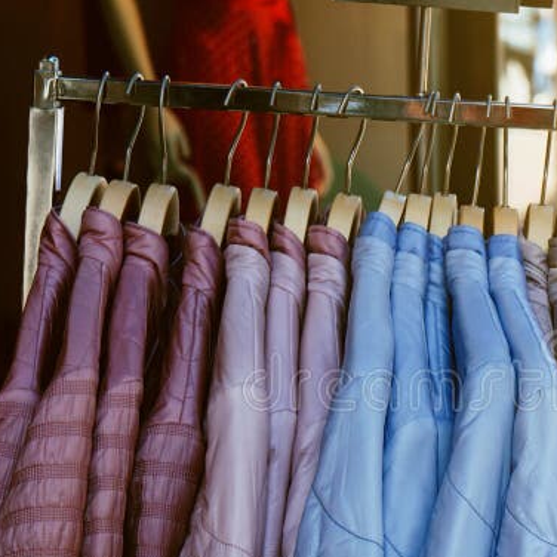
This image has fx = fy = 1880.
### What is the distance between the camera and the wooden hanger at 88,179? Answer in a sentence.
The depth is 2.07 m.

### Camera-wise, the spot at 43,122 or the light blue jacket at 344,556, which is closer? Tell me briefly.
Looks like the light blue jacket at 344,556.

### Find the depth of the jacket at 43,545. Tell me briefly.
Maybe 1.80 m.

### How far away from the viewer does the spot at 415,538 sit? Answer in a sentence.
It's roughly 1.82 m from the lens.

